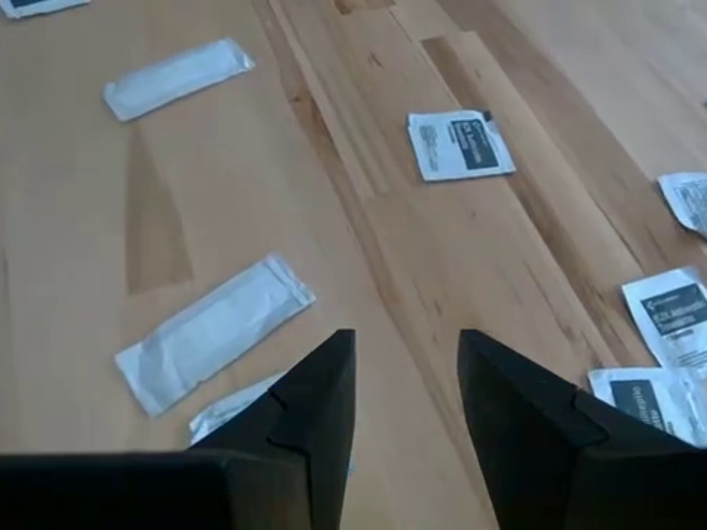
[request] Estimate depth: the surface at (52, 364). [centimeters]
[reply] 21.0 centimeters
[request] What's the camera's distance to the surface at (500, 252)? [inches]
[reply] 9.9 inches
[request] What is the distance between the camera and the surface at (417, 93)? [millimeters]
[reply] 302 millimeters
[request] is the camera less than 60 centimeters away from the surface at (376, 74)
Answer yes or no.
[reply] yes
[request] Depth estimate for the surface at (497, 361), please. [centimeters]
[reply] 8.5 centimeters
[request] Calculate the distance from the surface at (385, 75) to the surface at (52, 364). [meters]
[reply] 0.245 meters
